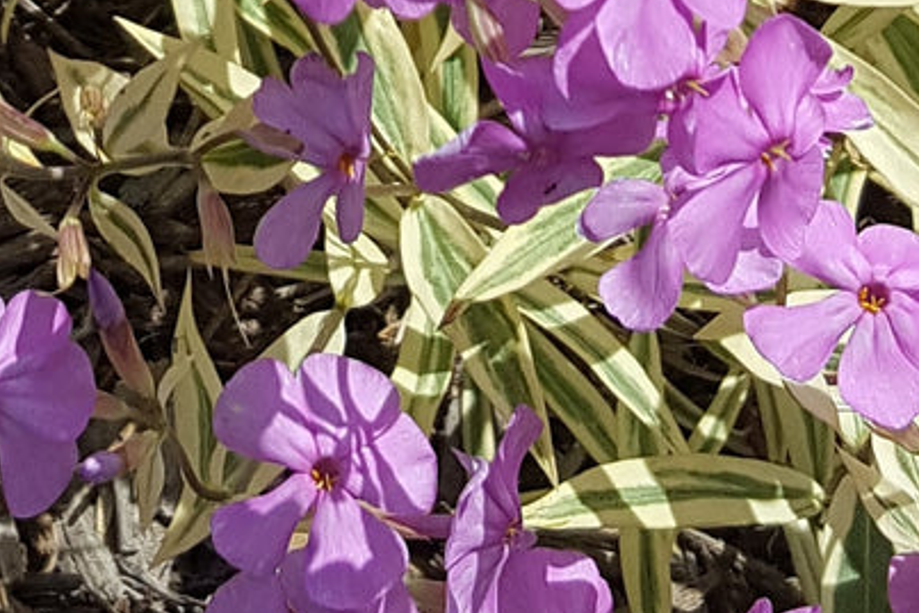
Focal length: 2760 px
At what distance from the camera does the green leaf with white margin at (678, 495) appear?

33 cm

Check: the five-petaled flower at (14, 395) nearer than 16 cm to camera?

no

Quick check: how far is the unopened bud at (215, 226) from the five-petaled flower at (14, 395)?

4 cm

